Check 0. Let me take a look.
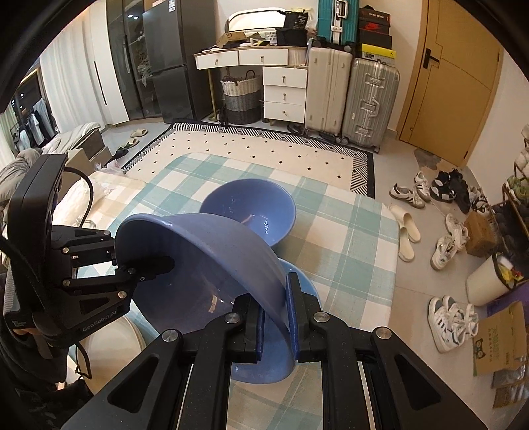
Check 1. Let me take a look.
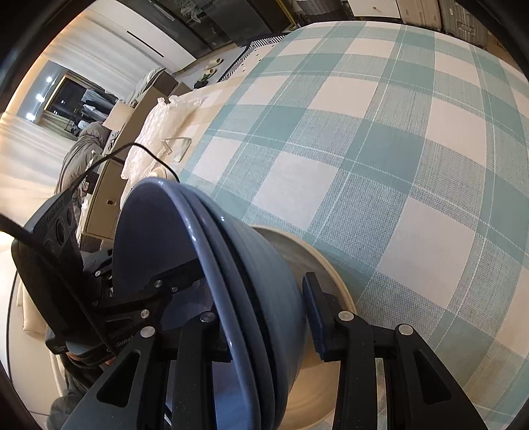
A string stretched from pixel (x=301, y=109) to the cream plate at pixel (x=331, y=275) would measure 0.8 ft.
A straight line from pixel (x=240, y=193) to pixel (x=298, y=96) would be 0.6 ft long.
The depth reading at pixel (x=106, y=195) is 2.9 ft.
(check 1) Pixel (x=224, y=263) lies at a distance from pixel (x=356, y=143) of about 0.7 ft.
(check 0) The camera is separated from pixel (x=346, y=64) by 3.7 ft.
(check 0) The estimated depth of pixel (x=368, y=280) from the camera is 1.3 ft.
